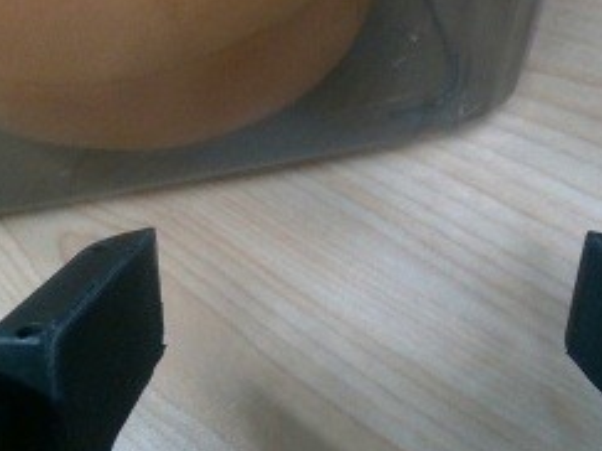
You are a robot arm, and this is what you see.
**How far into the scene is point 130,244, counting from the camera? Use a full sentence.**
As far as I can tell, point 130,244 is 8.7 centimetres from the camera.

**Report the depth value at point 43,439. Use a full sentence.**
Relative to the camera, point 43,439 sits at a depth of 6.4 centimetres.

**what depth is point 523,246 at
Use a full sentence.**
The distance from the camera to point 523,246 is 12.6 centimetres.

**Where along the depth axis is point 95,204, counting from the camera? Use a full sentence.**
The camera depth at point 95,204 is 16.2 centimetres.

